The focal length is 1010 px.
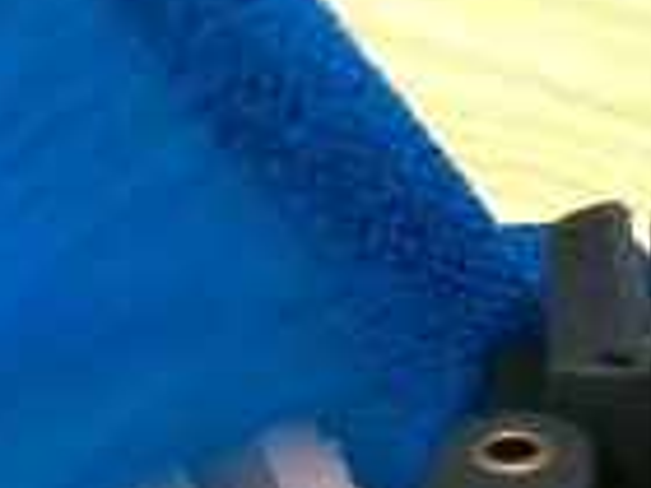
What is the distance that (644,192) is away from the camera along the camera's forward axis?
0.27 m

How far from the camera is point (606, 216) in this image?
106mm

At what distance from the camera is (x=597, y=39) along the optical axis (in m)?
0.33

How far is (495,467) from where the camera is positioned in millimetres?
68

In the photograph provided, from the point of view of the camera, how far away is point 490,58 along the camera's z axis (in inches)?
13.16

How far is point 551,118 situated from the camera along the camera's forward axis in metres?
0.30

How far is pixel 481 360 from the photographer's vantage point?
0.09 meters

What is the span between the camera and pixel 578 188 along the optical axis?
281 mm

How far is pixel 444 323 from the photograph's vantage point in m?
0.09
